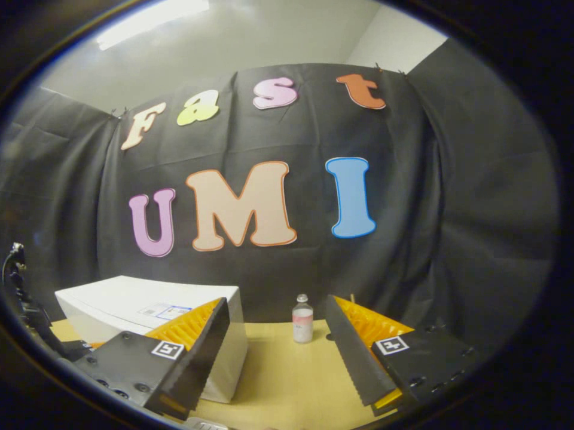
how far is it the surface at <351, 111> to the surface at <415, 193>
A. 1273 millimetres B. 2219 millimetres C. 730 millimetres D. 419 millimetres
D.
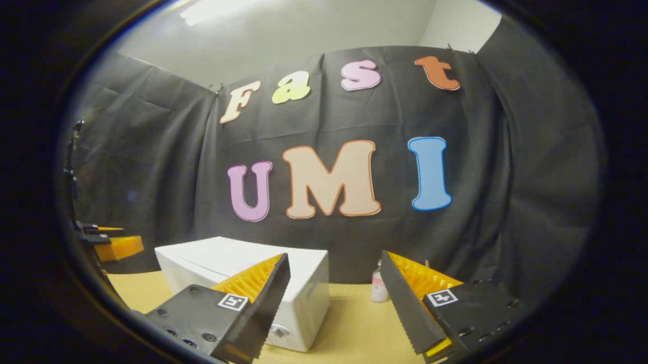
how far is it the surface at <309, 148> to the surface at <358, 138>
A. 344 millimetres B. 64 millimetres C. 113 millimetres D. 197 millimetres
D.
